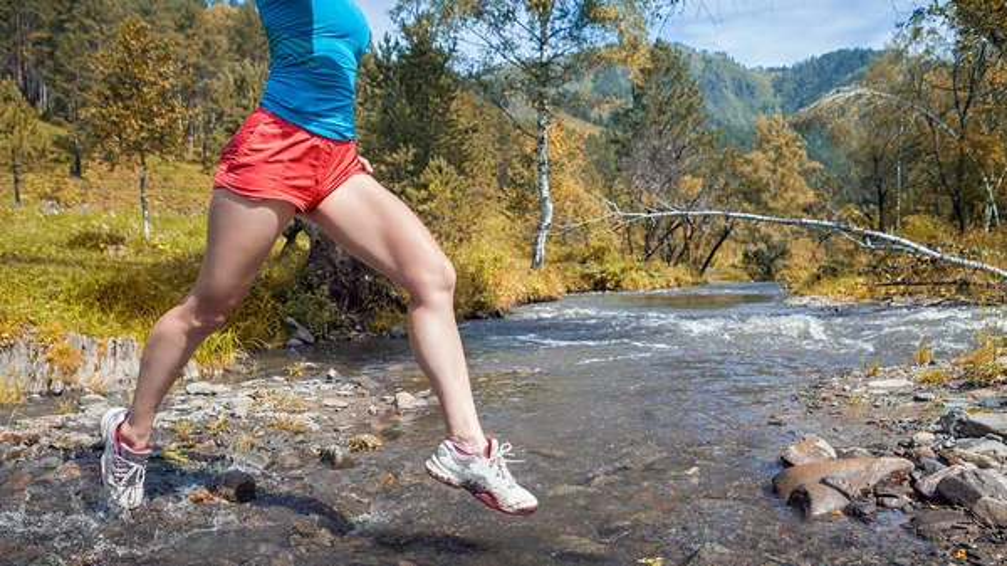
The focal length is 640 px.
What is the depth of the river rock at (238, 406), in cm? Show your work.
Endpoints: (225, 406), (252, 406)
Real size ≈ 18.8 cm
Size in the image = 252 - 225 = 27 px
Depth = focal length × real size / size in the image = 640 × 18.8 / 27 = 445.6 cm
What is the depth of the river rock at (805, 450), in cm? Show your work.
Endpoints: (780, 457), (834, 448)
Real size ≈ 27.4 cm
Size in the image = √((834 - 780)² + (457 - 448)²) = 55 px
Depth = focal length × real size / size in the image = 640 × 27.4 / 55 = 318.8 cm
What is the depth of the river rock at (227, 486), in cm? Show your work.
Endpoints: (206, 483), (256, 489)
Real size ≈ 21.6 cm
Size in the image = √((256 - 206)² + (489 - 483)²) = 50 px
Depth = focal length × real size / size in the image = 640 × 21.6 / 50 = 276.5 cm
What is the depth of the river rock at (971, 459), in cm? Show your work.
Endpoints: (940, 454), (999, 463)
Real size ≈ 26.4 cm
Size in the image = √((999 - 940)² + (463 - 454)²) = 60 px
Depth = focal length × real size / size in the image = 640 × 26.4 / 60 = 281.6 cm
